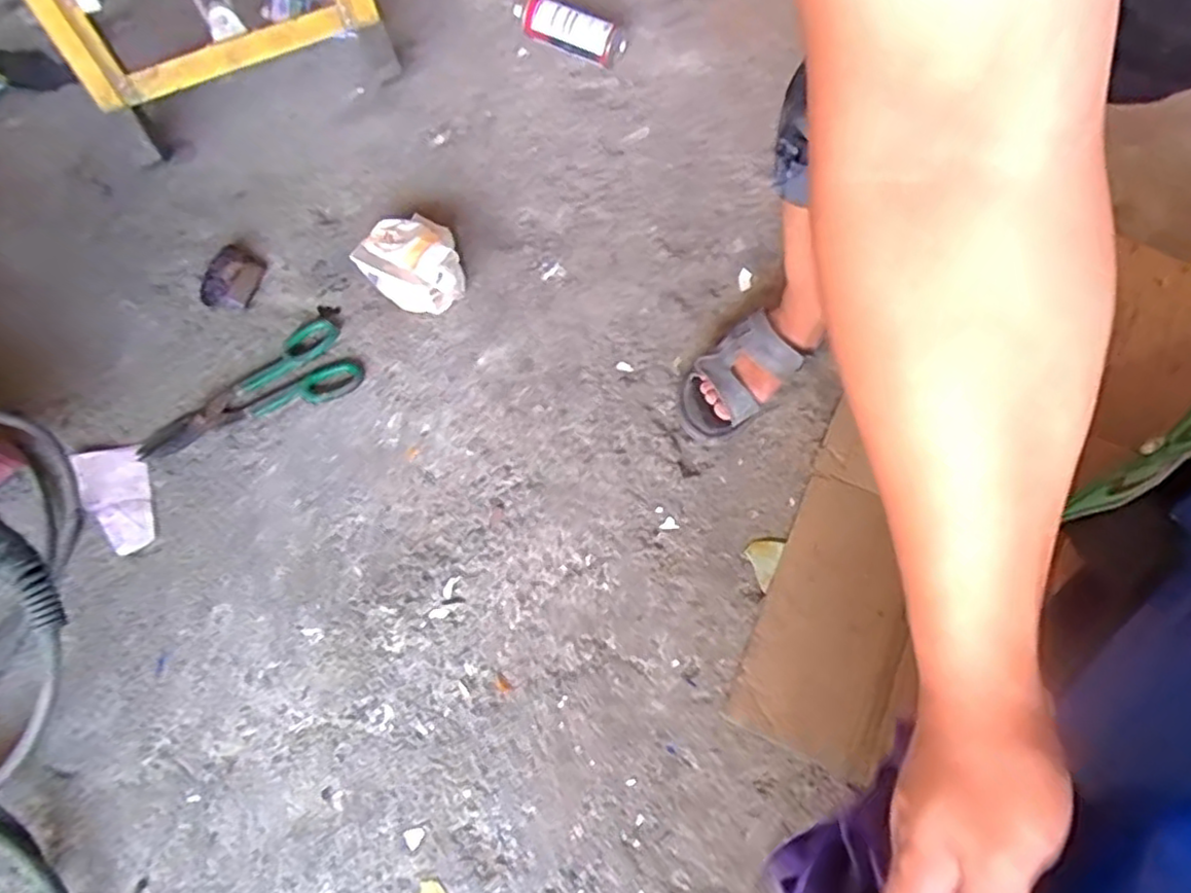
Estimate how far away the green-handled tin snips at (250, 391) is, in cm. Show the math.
Opposite edges: (139, 457), (338, 308)
Real span ≈ 33.2 cm
Apparent span = √((338 - 139)² + (457 - 308)²) = 249 px
Focal length ≈ 710 px
Depth = focal length × real span / apparent span = 710 × 33.2 / 249 = 94.7 cm
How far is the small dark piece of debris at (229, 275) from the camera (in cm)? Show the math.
Opposite edges: (243, 243), (211, 308)
Real span ≈ 10.2 cm
Apparent span = √((243 - 211)² + (308 - 243)²) = 72 px
Depth = focal length × real span / apparent span = 710 × 10.2 / 72 = 100.6 cm
